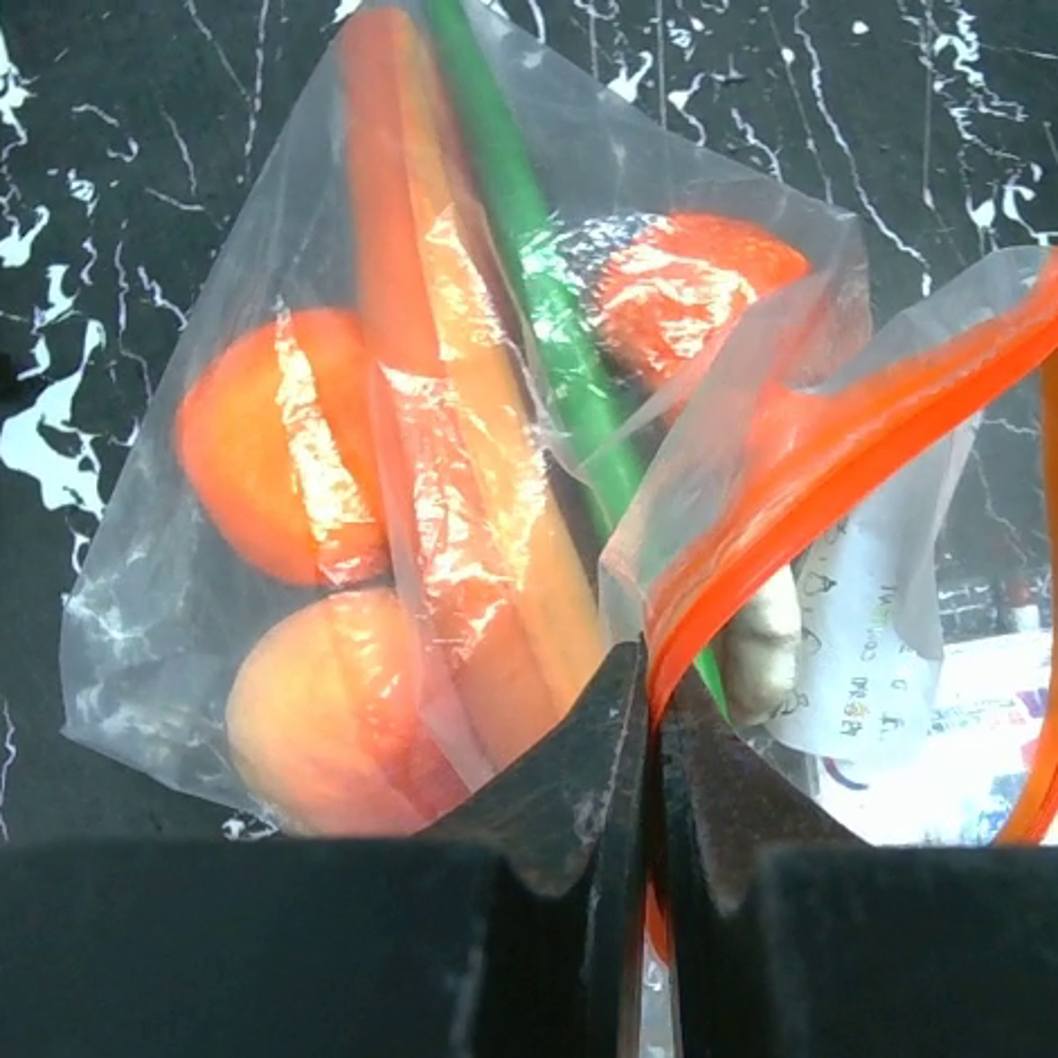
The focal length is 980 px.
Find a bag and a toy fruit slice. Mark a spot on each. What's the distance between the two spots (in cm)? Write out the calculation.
Bag: at (370, 539), depth: about 25.3 cm
Toy fruit slice: at (269, 422), depth: about 25.7 cm
Offset across the image: about 4.2 cm
Depth offset = 25.7 - 25.3 = 0.4 cm
Total distance = sqrt(offset across the image^2 + depth offset^2) = sqrt(4.2^2 + 0.4^2) = 4.2 cm
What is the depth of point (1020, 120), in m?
0.323
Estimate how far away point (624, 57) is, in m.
0.309
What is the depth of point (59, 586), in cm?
28.1
